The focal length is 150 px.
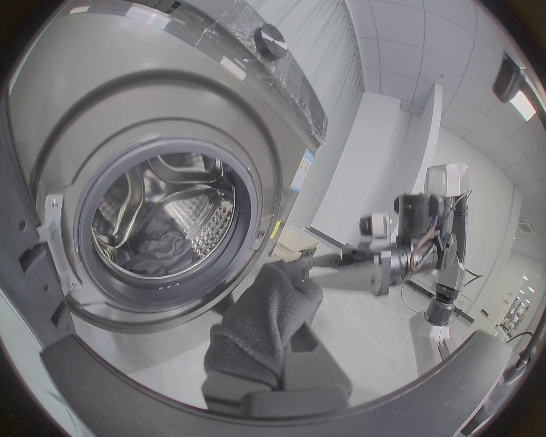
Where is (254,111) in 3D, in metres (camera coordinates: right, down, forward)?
(-0.027, -0.158, 0.187)

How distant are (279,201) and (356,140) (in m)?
2.54

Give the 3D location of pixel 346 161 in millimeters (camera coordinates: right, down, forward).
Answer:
(1218, -940, 2208)

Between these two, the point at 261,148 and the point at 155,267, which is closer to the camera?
the point at 261,148

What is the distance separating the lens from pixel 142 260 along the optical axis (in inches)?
11.08

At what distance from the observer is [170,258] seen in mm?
376

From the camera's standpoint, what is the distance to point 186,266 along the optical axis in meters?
0.40

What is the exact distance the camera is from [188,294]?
0.28m

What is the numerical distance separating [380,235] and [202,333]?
531 millimetres

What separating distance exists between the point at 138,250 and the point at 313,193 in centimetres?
201.0

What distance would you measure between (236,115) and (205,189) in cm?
38.9

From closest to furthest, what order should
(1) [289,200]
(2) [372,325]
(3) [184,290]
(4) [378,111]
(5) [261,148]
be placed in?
(5) [261,148] → (3) [184,290] → (1) [289,200] → (2) [372,325] → (4) [378,111]

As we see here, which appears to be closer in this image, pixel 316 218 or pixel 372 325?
pixel 372 325

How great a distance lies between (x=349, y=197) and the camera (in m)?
2.24

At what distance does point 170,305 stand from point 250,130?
0.36m

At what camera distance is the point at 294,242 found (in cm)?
104.5

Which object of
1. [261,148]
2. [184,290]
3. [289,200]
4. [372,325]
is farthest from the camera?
[372,325]

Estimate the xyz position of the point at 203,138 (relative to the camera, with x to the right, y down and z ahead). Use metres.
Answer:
(-0.088, -0.101, 0.163)

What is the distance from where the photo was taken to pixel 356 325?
75.6 cm

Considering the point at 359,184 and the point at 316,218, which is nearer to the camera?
the point at 359,184

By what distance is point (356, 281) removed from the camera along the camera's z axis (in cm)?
13.9

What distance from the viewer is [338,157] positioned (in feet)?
7.21
